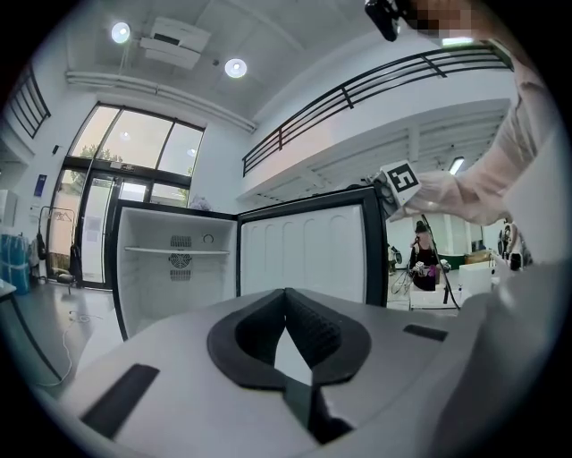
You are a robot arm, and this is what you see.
Estimate how far from the lens the surface at (214, 172) is. (Unit: metres) Number only.
Answer: 3.54
Estimate how far from the lens the surface at (297, 191) is. (Unit: metres) Number only.
Answer: 4.23
Estimate how far from the lens the surface at (406, 223) is. (Unit: metres) Number only.
Answer: 5.07
Estimate how far from the lens the surface at (206, 216) is. (Unit: metres) Number only.
Answer: 0.45
Estimate how far from the lens the surface at (213, 110) is. (Unit: metres) Number only.
Answer: 3.16
